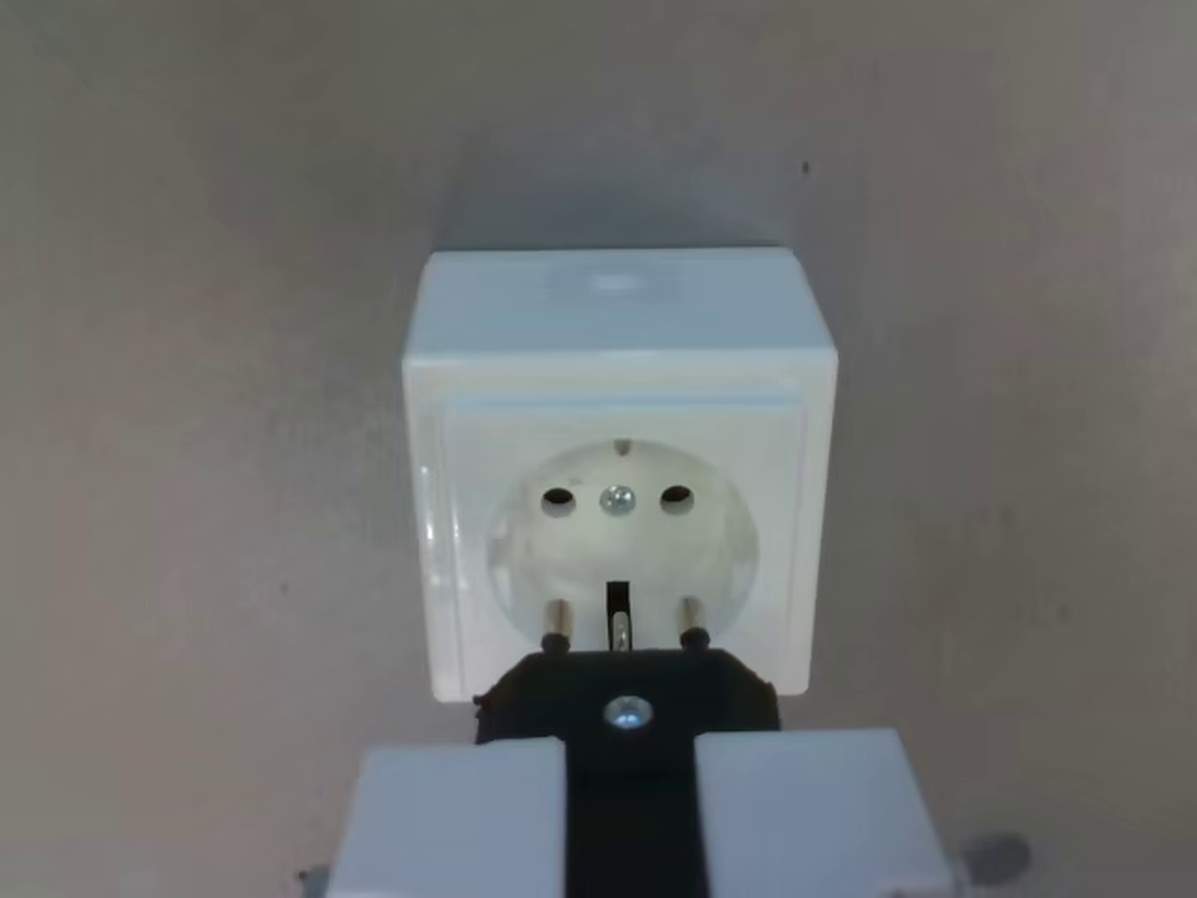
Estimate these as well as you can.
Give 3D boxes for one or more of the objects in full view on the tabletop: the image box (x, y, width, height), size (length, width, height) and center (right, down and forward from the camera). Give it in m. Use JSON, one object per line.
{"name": "white power socket", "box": [404, 249, 432, 453], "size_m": [0.059, 0.058, 0.051], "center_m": [0.003, 0.001, 0.186]}

